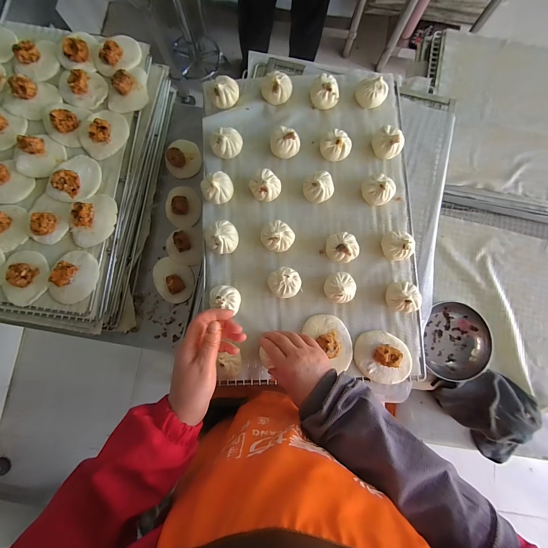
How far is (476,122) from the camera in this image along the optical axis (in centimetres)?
61.2

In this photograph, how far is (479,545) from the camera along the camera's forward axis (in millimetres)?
264

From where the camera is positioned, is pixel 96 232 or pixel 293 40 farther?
pixel 293 40

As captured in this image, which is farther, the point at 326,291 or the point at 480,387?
the point at 480,387

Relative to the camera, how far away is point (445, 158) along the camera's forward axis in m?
0.526

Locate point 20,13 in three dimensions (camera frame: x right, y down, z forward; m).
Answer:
(-0.620, -0.639, 0.642)

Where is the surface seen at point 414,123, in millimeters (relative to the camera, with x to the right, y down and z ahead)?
(289, -309, 538)

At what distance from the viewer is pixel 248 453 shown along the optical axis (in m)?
0.304

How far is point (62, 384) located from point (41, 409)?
13.9cm

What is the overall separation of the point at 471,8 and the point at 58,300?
2.139 m

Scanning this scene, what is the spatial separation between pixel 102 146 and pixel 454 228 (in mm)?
770

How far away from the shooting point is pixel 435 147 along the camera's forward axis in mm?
531

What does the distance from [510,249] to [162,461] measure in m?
0.749

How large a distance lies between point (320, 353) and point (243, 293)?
174 mm

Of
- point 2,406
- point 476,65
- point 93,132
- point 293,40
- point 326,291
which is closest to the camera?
point 326,291

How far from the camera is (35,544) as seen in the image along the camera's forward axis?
247mm

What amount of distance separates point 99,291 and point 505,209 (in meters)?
0.893

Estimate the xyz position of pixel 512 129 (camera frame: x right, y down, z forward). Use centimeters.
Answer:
(55.9, -34.0, 61.5)

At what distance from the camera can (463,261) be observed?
0.572 meters

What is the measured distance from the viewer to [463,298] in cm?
56.6

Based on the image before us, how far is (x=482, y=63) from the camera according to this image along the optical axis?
615 mm

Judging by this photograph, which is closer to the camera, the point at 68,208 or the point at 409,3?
the point at 68,208

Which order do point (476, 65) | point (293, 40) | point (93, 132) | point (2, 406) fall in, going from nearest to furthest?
point (93, 132) < point (476, 65) < point (293, 40) < point (2, 406)
